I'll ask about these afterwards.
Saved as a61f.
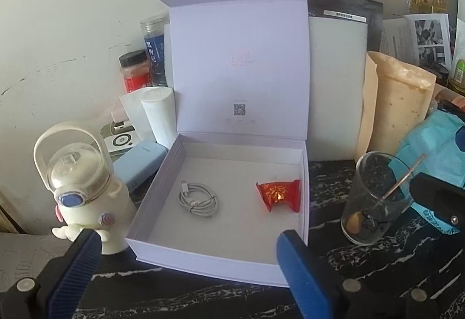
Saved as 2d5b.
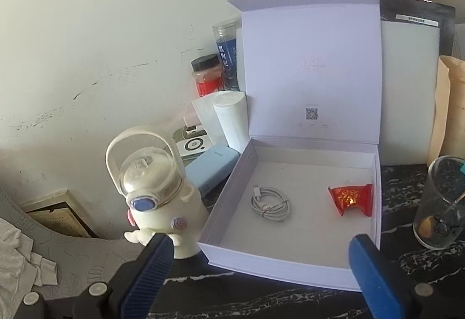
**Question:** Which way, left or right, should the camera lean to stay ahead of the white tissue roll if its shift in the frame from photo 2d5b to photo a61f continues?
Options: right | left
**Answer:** left

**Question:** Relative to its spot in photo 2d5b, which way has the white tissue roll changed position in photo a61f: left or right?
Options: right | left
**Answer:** left

